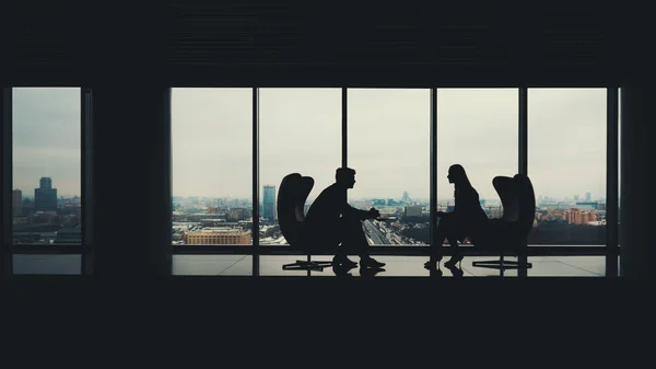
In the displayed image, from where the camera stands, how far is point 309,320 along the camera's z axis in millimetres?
4203

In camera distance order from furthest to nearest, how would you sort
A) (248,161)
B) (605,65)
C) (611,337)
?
1. (248,161)
2. (605,65)
3. (611,337)

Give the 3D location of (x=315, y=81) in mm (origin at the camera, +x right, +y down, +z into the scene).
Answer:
(-174, -1424, 6316)

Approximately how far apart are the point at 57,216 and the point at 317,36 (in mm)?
4947

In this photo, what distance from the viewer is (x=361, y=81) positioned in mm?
6277

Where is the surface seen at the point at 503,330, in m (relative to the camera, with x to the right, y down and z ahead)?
(1.58, 1.31, 4.11)

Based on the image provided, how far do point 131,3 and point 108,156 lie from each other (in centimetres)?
156

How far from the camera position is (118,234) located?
4711mm

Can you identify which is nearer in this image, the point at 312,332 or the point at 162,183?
the point at 312,332

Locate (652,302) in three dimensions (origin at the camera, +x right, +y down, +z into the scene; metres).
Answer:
(3.03, 1.10, 4.25)

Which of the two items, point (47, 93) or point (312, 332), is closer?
point (312, 332)

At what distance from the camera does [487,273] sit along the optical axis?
4.80m

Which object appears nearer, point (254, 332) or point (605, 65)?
point (254, 332)

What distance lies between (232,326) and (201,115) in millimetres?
3661

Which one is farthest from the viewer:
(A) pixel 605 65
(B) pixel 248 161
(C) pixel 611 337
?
(B) pixel 248 161

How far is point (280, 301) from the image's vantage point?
4359mm

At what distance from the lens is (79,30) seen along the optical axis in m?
4.75

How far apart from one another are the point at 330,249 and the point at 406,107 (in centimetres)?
281

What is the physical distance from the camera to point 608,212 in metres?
6.85

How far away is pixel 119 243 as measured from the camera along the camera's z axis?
4.71 m

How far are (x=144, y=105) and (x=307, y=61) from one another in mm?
1806

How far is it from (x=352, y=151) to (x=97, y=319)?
13.1 ft

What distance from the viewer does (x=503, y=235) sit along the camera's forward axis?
5109 millimetres
